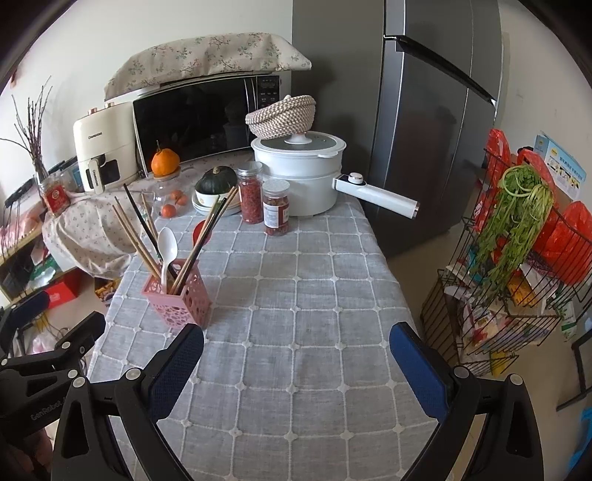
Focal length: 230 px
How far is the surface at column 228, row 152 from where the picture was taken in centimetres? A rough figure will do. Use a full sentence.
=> The z-distance from the camera to the surface at column 228, row 152 is 67 cm.
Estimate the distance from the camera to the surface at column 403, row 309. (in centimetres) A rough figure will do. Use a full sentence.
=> The depth of the surface at column 403, row 309 is 37 cm.
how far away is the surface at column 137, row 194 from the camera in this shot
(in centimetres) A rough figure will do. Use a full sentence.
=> From the look of it, the surface at column 137, row 194 is 57 cm from the camera.
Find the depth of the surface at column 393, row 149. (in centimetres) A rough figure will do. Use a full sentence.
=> The depth at the surface at column 393, row 149 is 52 cm.
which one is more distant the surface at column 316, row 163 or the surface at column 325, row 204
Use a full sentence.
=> Of the surface at column 316, row 163 and the surface at column 325, row 204, the more distant from the viewpoint is the surface at column 325, row 204.
